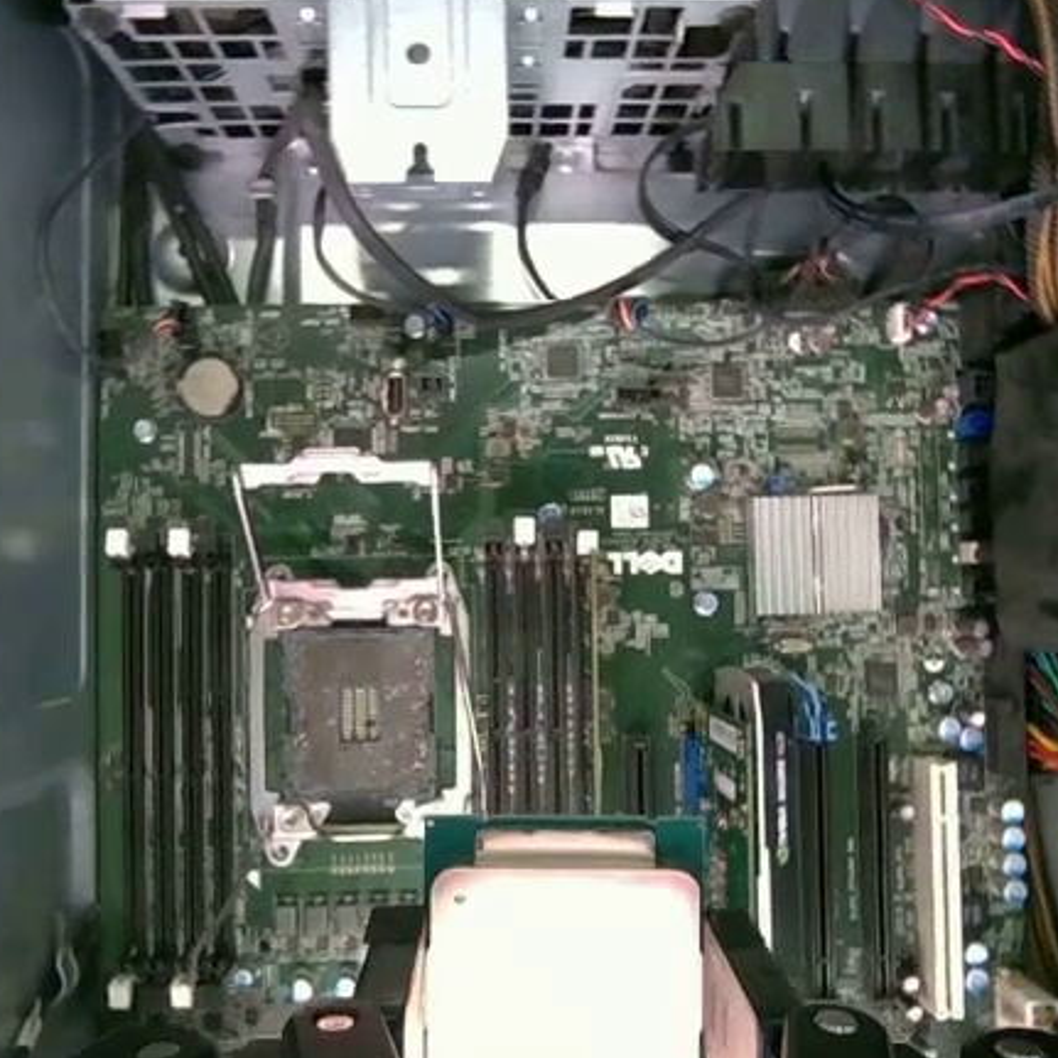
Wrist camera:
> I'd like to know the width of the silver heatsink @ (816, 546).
About 4.6cm.
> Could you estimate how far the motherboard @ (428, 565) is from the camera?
It's 34.0cm away.
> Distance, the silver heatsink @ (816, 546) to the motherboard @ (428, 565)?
Just about 13.4cm.
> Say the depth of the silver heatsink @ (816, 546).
The depth is 33.4cm.
